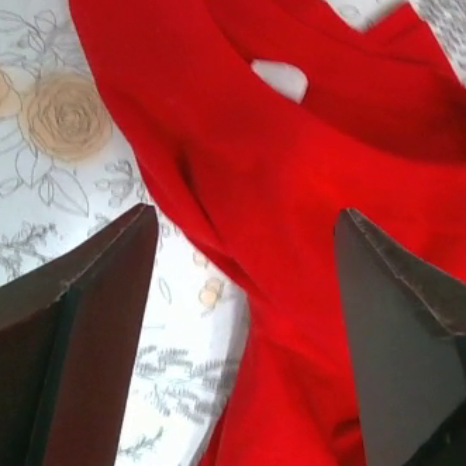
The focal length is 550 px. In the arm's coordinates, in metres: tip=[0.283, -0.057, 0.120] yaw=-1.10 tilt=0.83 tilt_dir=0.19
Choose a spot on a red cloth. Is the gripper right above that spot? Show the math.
Red cloth: pixel (254, 169)
Where the gripper would land: (189, 182)
Offset right in the picture ≈ 0.023 m
Offset up in the picture ≈ 0.006 m
Picture right, in the arm's axes = (cos(yaw), sin(yaw)) = (cos(-1.10), sin(-1.10)) = (0.454, -0.891)
Picture up, in the arm's axes = (-sin(yaw), cos(yaw)) = (0.891, 0.454)
Move = offset right × picture right + offset up × picture up = 0.023 × (0.454, -0.891) + 0.006 × (0.891, 0.454) = (0.016, -0.018) m
Goal = tip + move = (0.283, -0.057) + (0.016, -0.018) = (0.299, -0.075) m
Length of the move = √(0.016² + (-0.018)²) = 0.024 m
Lined up (within 0.02 m)? 0.024 ≥ 0.02, so no
